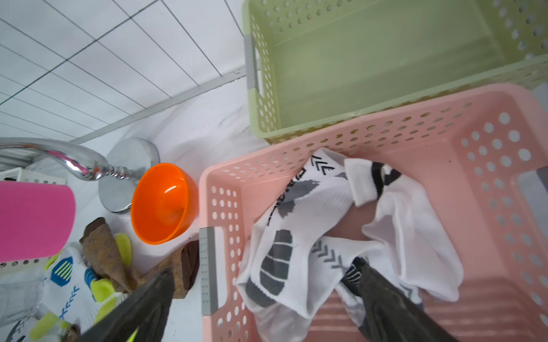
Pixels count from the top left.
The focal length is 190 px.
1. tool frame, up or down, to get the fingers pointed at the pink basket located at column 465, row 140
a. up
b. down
a.
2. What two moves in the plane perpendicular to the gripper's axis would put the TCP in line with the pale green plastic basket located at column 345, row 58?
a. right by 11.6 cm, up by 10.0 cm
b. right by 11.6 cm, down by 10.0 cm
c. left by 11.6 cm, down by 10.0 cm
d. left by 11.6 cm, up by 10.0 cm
a.
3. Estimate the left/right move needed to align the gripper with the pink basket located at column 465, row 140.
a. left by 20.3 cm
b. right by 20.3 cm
b.
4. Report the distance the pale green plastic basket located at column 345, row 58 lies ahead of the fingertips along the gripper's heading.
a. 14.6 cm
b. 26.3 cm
b.
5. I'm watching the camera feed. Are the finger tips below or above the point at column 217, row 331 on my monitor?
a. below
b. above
b.
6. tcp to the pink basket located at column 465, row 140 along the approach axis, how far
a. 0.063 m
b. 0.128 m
b.
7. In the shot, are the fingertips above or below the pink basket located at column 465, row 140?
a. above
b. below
b.
